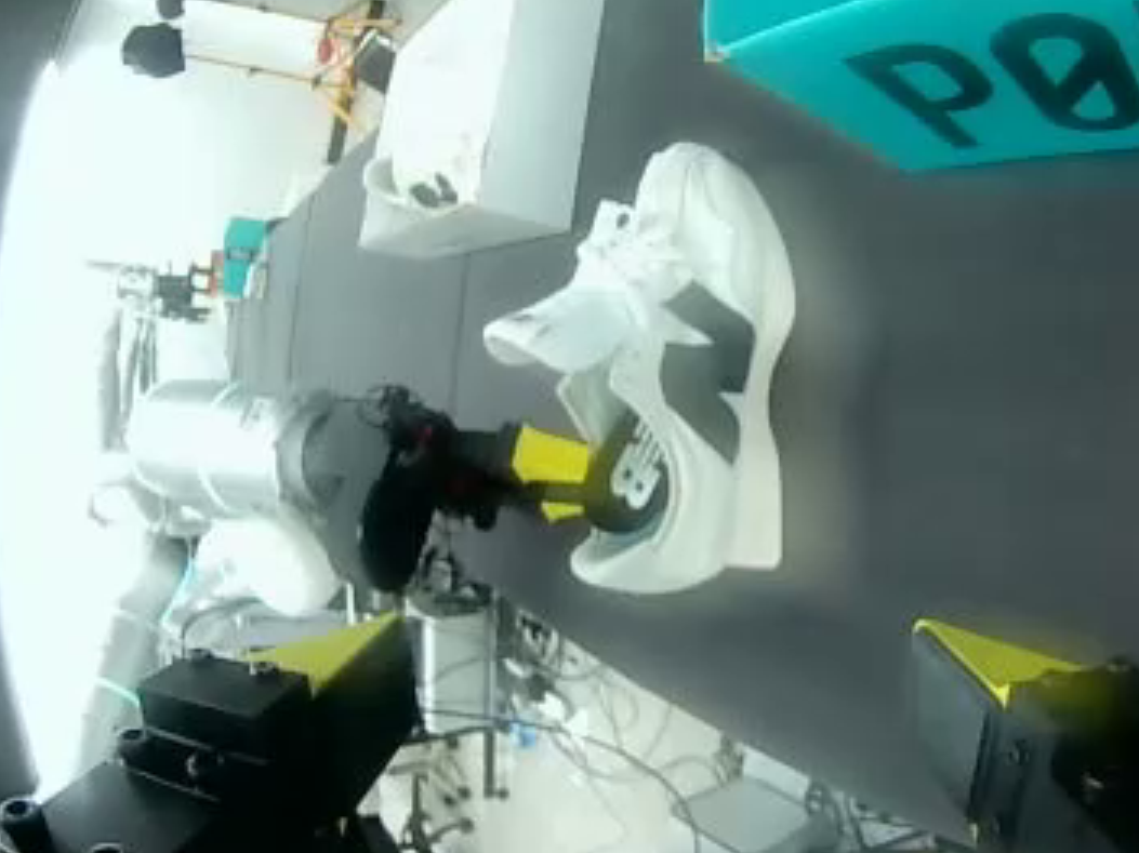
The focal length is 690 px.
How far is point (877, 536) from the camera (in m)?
0.363
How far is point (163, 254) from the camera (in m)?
3.605
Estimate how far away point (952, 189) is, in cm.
33.8
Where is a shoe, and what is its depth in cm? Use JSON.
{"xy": [666, 335], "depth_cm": 39.0}
